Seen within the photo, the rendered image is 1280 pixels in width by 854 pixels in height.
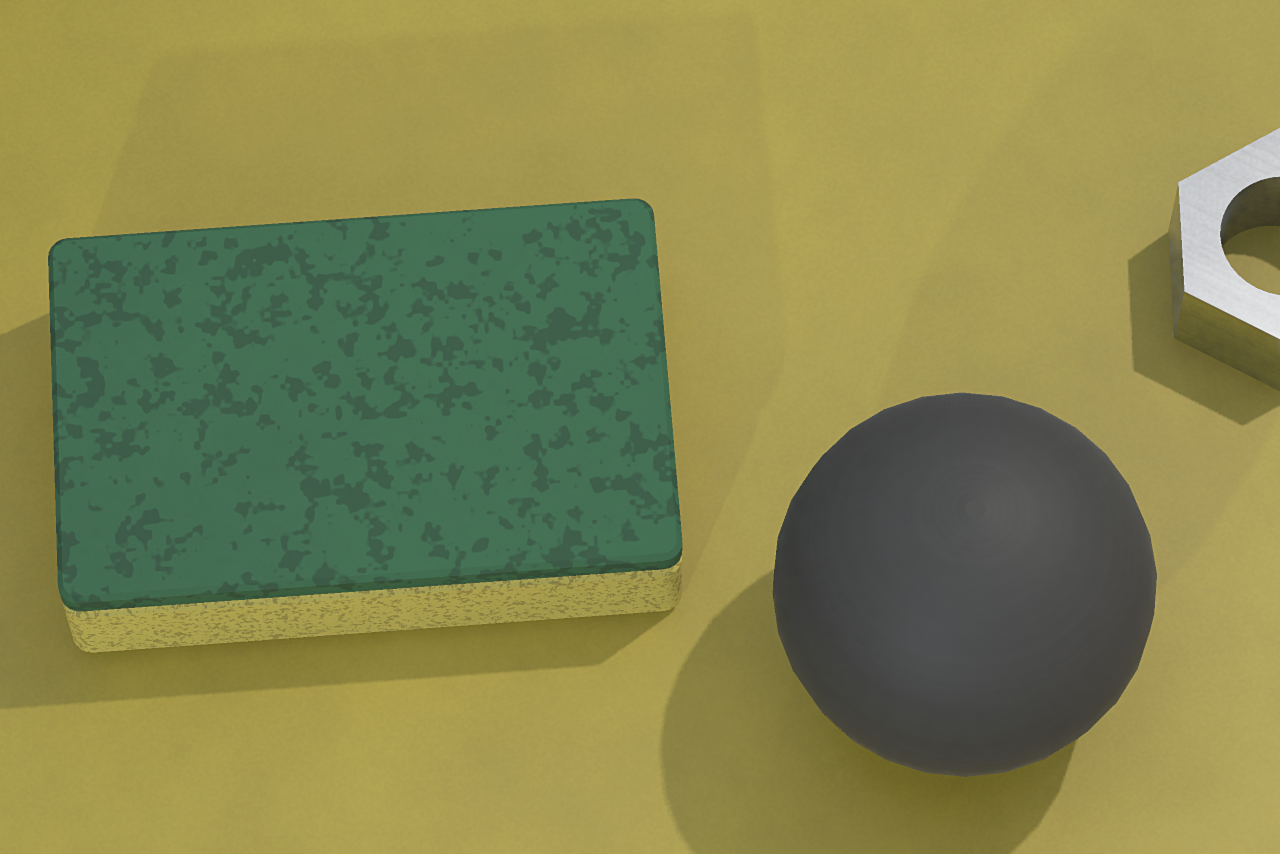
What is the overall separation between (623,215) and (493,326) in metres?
0.032

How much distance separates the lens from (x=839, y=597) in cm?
82.3

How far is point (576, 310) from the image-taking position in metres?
0.876

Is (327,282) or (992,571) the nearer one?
(992,571)

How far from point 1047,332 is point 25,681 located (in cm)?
19.9

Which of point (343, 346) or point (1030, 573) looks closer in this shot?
point (1030, 573)

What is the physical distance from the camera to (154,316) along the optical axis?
0.876m

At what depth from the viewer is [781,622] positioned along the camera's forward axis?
0.840 metres

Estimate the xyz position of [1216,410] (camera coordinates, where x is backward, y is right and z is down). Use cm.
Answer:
(-89.7, 10.6, -0.3)

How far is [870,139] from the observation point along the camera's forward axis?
3.020 feet

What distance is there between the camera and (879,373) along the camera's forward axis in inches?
35.45

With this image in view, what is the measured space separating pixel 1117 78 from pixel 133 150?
18.7 centimetres

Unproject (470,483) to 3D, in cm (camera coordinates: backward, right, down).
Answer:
(-86.3, -3.0, 1.0)

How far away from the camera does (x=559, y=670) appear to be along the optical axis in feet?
2.877

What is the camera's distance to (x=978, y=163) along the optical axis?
0.918 metres

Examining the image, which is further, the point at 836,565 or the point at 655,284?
the point at 655,284

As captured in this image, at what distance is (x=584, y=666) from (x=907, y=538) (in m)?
0.085
